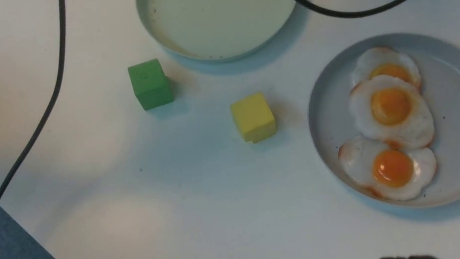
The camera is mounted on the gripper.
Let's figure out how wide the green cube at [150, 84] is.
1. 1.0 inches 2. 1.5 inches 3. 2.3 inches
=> 2
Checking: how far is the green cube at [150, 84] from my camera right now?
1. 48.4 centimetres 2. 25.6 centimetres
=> 1
